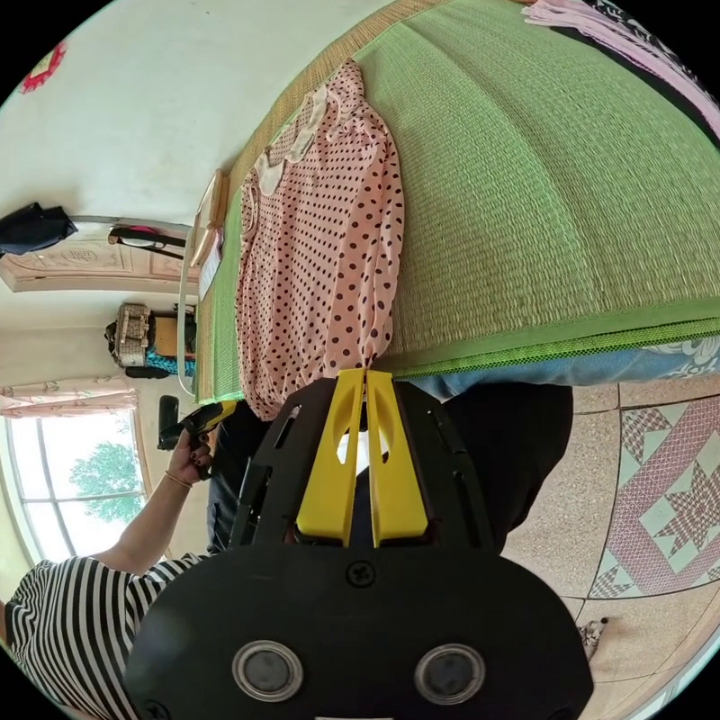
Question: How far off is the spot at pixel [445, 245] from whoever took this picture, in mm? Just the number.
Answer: 185

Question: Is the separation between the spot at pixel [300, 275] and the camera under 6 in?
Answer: no

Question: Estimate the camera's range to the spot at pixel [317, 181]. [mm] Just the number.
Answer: 319

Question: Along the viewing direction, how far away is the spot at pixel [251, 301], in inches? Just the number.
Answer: 18.1

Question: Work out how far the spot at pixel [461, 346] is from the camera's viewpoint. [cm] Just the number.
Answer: 17.2

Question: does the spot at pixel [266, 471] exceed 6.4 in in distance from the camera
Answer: no

